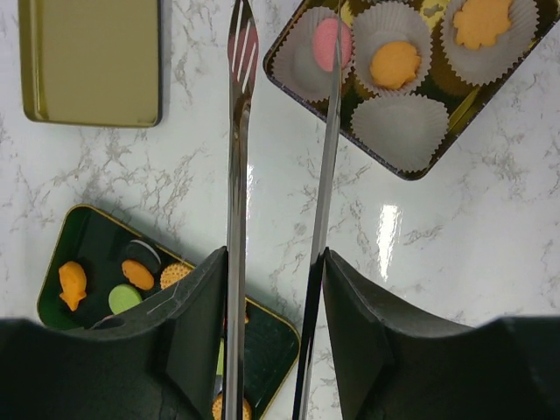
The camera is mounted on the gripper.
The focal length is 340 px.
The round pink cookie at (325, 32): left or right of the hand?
right
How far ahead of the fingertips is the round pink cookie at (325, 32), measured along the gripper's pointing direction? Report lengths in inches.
9.5 inches
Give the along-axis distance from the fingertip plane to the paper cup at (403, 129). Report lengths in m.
0.165 meters
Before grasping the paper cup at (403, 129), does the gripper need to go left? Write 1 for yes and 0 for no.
0
